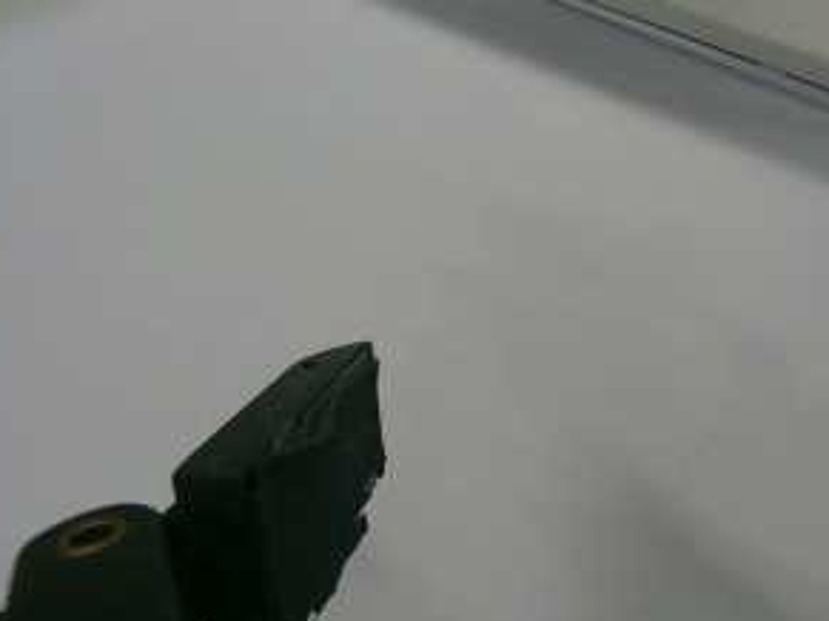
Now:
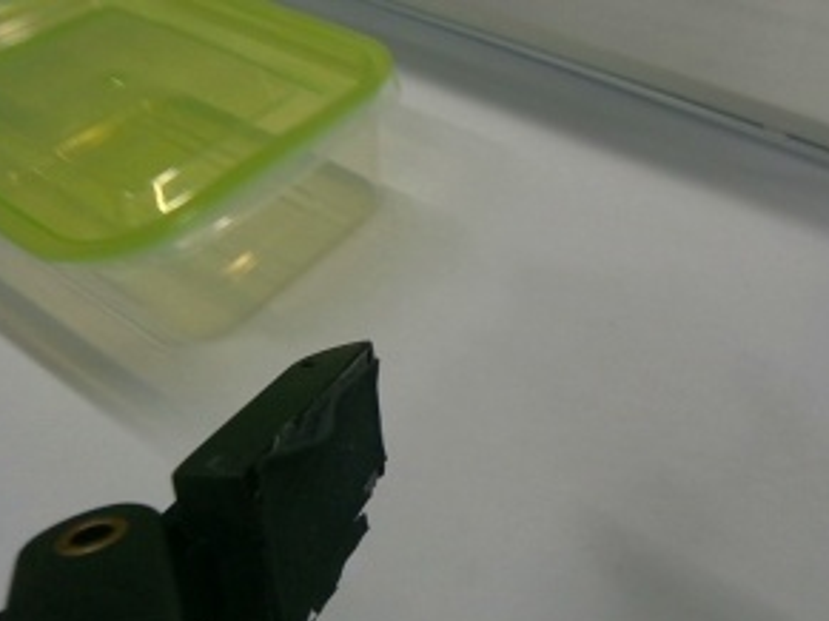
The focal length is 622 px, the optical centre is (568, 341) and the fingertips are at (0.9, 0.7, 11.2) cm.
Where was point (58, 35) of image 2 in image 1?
out of view
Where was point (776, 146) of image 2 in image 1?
[771, 85]
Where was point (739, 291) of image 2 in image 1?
[731, 243]
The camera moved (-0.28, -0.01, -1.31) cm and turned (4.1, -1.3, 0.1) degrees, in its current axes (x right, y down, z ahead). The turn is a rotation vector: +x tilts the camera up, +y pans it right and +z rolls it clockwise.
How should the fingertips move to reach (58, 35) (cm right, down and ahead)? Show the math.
In image 1: out of view, so can't triangulate
Estimated depth ≈ 21.9 cm
Right of the camera ≈ -18.1 cm
Down from the camera ≈ -10.9 cm
Offset = (right, down, depth) - fingertips = (-18.1, -10.9, 21.9) - (0.9, 0.7, 11.2) = (-19.0, -11.6, 10.7) cm
Is that point where the fingertips would close? no
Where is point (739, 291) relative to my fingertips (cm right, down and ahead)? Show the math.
In image 1: (731, 243)
Lens distortion: small
Without the rotation = (731, 243) rotated by (-4.1, 1.3, -0.1) degrees = (745, 287)
Disparity in x = 745 - 739 = 6 px, too small to triangulate
Estimated depth ≈ 19.7 cm
Right of the camera = (x - centre x) · depth / focal length = (739 - 568) · 19.7 / 622 = 5.4 cm
Down from the camera = (y - centre y) · depth / focal length = (291 - 341) · 19.7 / 622 = -1.6 cm
Offset = (right, down, depth) - fingertips = (5.4, -1.6, 19.7) - (0.9, 0.7, 11.2) = (4.5, -2.3, 8.5) cm
Is that point where the fingertips would close? no
